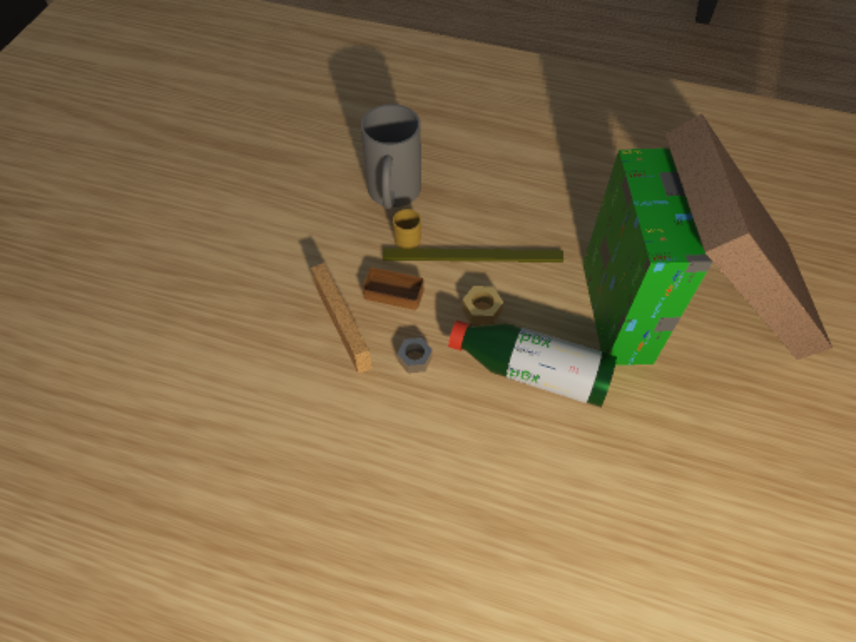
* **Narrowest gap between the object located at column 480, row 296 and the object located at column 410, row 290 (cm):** 4.7
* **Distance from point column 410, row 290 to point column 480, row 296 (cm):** 8.0
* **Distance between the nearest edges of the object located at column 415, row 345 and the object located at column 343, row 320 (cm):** 2.8
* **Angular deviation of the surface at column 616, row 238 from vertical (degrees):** 0
